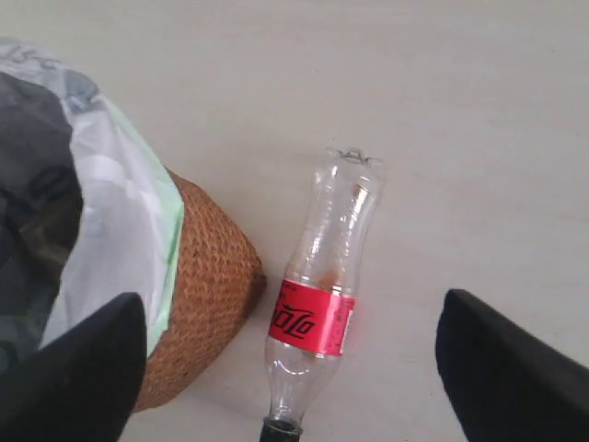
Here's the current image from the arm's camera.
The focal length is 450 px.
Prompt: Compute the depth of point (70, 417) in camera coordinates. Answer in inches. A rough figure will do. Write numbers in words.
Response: three inches

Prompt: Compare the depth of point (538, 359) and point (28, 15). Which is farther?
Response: point (28, 15)

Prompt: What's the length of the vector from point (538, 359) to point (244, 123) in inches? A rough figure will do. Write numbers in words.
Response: sixteen inches

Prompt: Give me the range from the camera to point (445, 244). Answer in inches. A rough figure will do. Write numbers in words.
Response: fifteen inches

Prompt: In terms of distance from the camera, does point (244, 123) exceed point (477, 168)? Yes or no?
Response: yes

